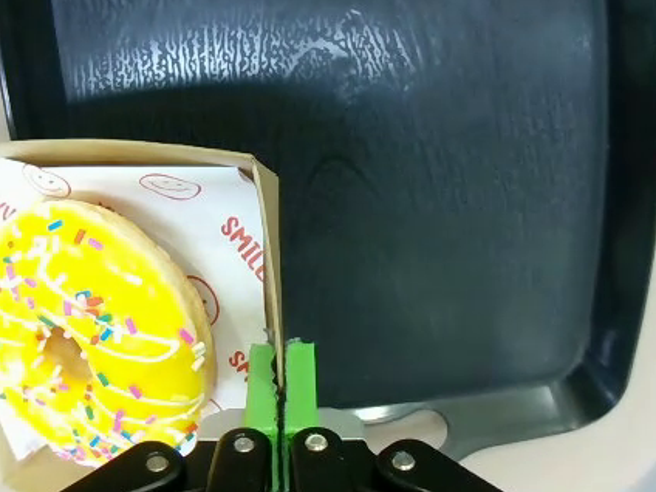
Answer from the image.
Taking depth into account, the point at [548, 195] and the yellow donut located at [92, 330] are 21.0 cm apart.
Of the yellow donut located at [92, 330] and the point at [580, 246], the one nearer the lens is the yellow donut located at [92, 330].
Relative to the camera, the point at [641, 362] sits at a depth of 30.8 cm.
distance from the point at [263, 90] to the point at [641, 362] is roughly 27.4 cm
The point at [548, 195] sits 25.7 cm from the camera.
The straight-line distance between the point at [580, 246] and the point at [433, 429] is 12.4 cm.
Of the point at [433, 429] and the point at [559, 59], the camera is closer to the point at [559, 59].
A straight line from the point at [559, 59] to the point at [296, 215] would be 14.1 cm long.
